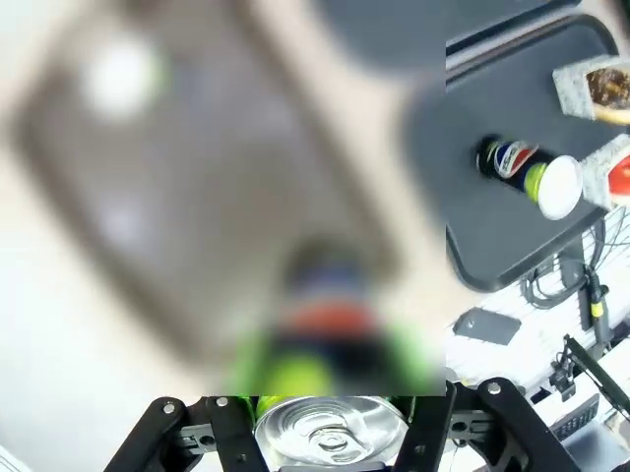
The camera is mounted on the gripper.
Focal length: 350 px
(1) Between the spot at pixel column 203, row 416 and the spot at pixel column 145, row 189, how much farther out is the latter? Reply in plain English.
Solution: Roughly 0.229 m farther from the camera.
(2) Of the spot at pixel column 268, row 58 and the spot at pixel column 30, row 400, which sits deeper in the scene? Reply in plain English.
Solution: The spot at pixel column 30, row 400 is farther.
(3) What's the distance from my viewpoint to the spot at pixel column 256, row 413? Reply in plain English.
Solution: Its depth is about 0.099 m.
(4) Camera-to-spot at pixel column 260, row 102 range? Reply in plain English.
Solution: Maybe 0.301 m.
(5) The spot at pixel column 308, row 273 — depth? Reply in plain English.
Solution: 0.383 m, roughly.
(6) How much distance lies between the spot at pixel column 268, row 58 and the spot at pixel column 260, row 102, point to point? Reply in plain English.
Solution: Close to 0.042 m.
